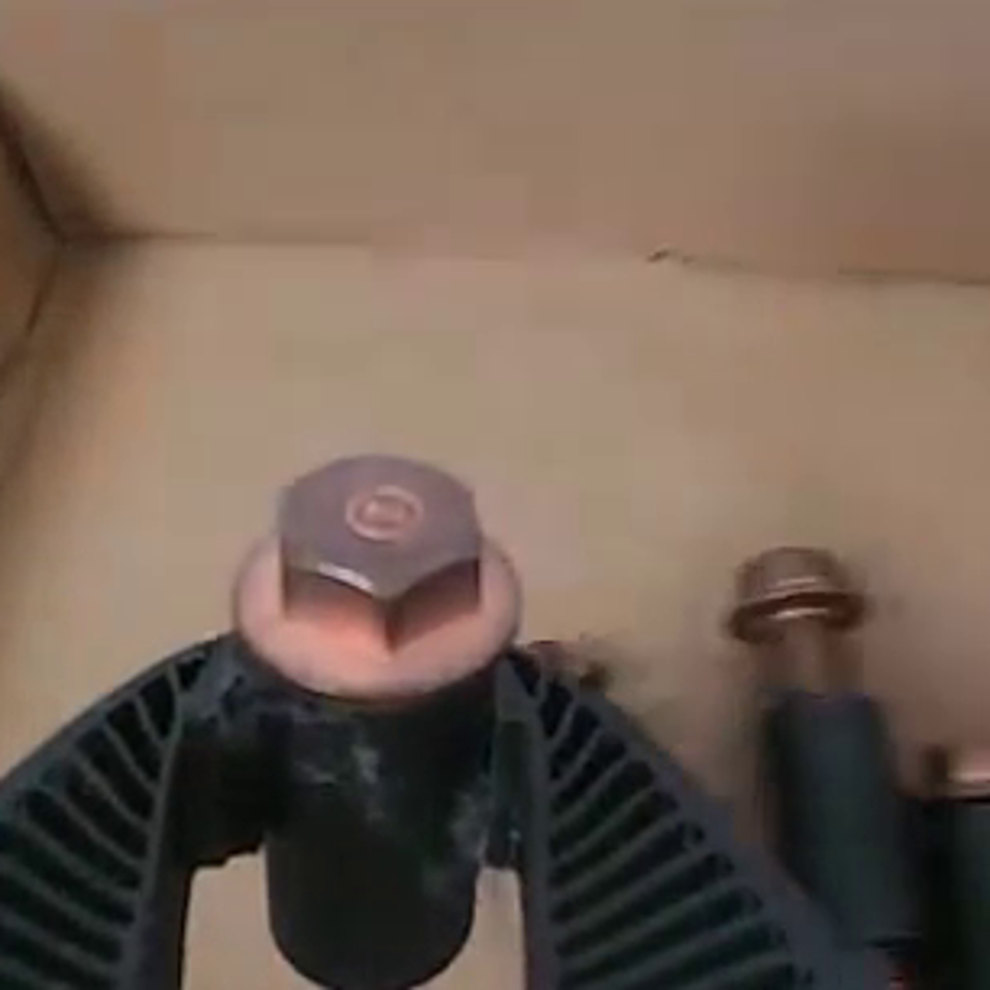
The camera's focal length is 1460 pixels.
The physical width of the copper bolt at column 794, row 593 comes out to 0.018 m.
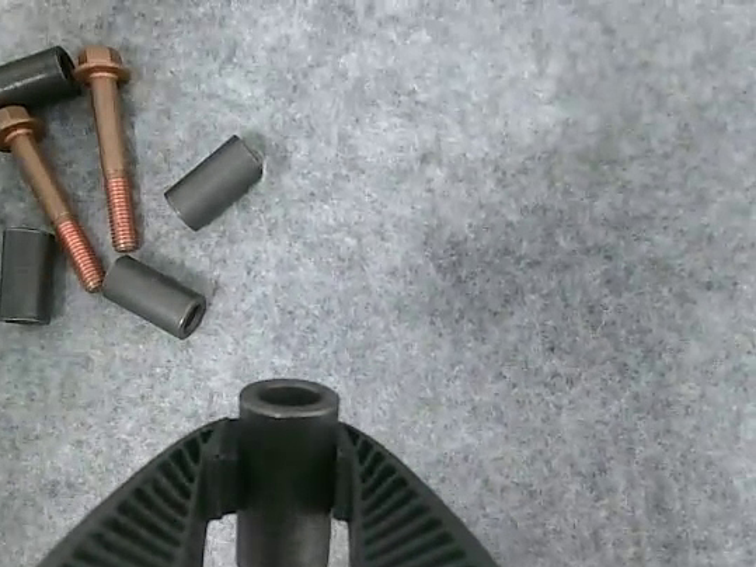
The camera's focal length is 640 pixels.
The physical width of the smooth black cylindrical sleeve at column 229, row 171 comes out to 0.017 m.
